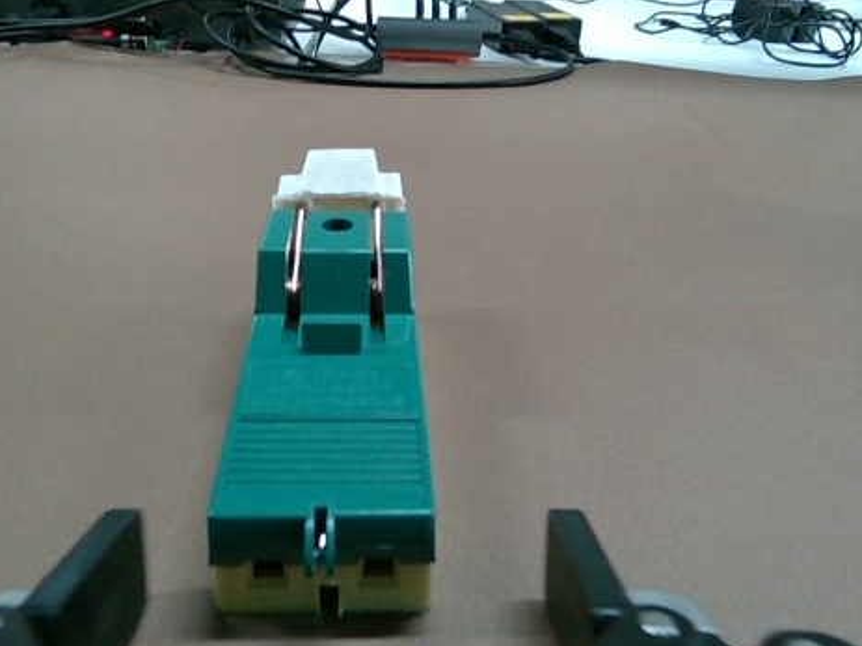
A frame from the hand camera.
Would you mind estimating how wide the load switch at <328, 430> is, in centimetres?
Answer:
Approximately 4.3 cm.
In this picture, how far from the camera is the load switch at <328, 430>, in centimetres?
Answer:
15.4 cm.
